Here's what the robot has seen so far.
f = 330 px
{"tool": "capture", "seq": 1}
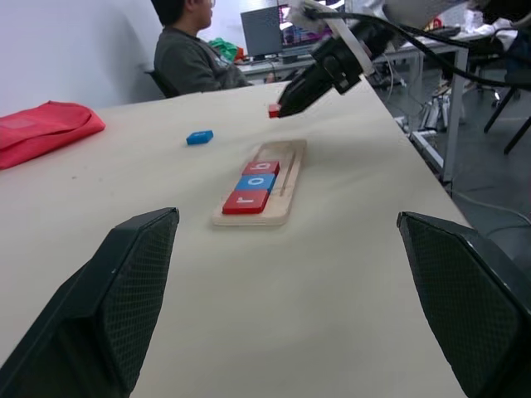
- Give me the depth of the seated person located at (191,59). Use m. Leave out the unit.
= 0.929
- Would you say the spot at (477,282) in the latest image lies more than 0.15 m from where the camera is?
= no
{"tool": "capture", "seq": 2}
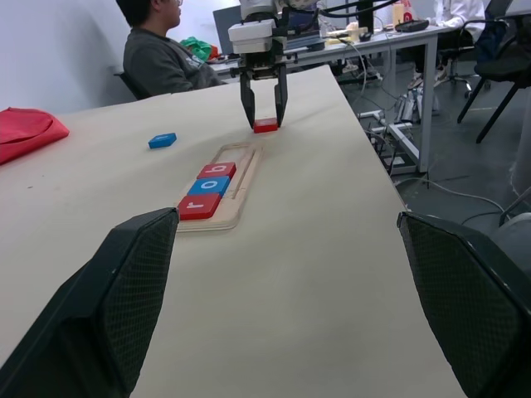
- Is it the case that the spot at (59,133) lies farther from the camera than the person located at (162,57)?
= no
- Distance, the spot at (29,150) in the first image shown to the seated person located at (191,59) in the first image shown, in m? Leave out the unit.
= 0.569
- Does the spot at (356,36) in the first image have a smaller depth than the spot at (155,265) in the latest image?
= no
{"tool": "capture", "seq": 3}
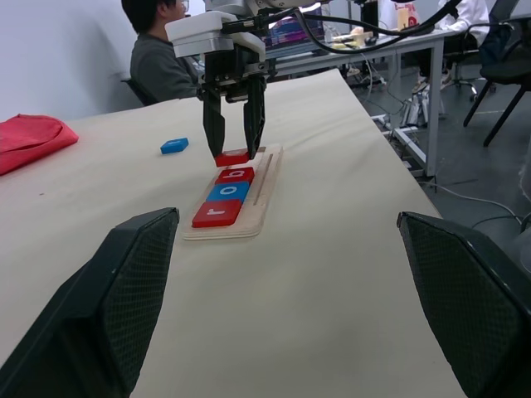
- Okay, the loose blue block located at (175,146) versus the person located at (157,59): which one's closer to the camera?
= loose blue block
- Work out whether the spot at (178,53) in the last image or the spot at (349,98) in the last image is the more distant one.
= spot at (349,98) in the last image
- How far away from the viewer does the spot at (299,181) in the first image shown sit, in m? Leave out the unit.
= 0.273
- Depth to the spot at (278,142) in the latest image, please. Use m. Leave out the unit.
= 0.353
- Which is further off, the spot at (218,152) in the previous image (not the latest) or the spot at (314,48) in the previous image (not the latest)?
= spot at (314,48) in the previous image (not the latest)
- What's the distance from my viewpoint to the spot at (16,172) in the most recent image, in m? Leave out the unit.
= 0.479
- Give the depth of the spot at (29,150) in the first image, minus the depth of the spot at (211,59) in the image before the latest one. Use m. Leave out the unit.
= -1.020
